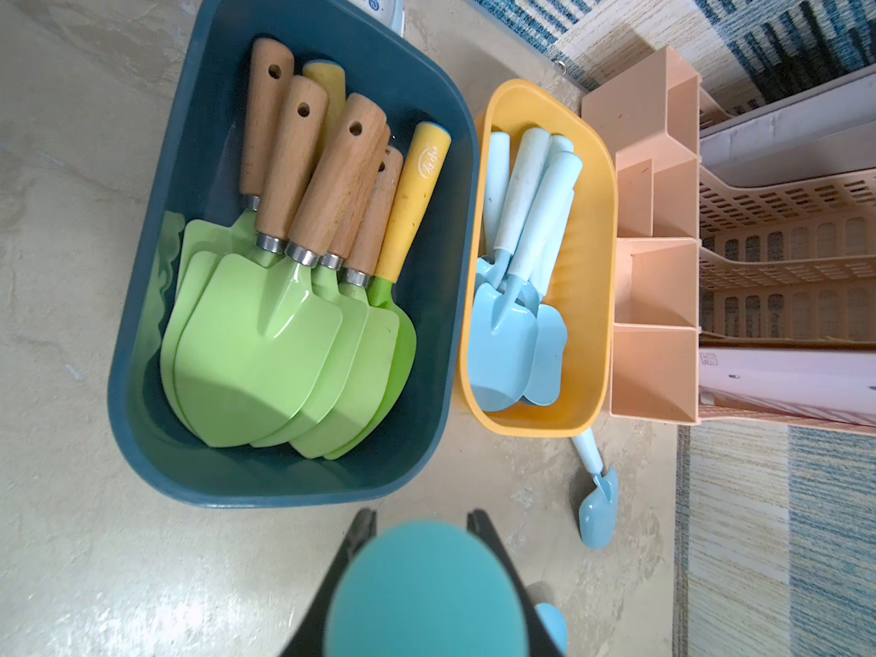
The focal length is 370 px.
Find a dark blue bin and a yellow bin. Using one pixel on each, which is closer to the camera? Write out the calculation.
Dark blue bin: at (382, 51), depth ≈ 21.4 cm
Yellow bin: at (521, 108), depth ≈ 29.1 cm
Comparison: 21.4 < 29.1
Closer to the camera: dark blue bin
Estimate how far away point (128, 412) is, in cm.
14.6
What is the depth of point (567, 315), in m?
0.35
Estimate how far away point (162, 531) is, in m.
0.20
